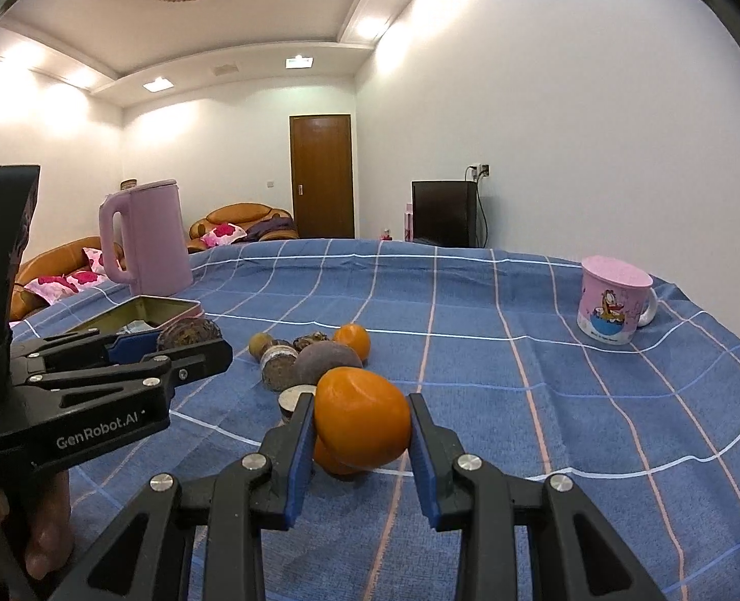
- In this image, which is closer: the surface at (543, 473) or the surface at (442, 228)? Format: JSON
- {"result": "surface at (543, 473)"}
- Would you say the surface at (573, 277) is behind the surface at (478, 329), depth-wise, from the camera's view? Format: JSON
- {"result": true}
- How far is the surface at (287, 444) from where the picture was taken (centimeters)? Round it. Format: JSON
- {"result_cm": 8}
- distance camera the surface at (425, 289)
(Unit: centimeters) Round it. Format: JSON
- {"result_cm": 44}
- Report the depth value at the surface at (341, 91). (Unit: centimeters) Round it. Format: JSON
- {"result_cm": 392}
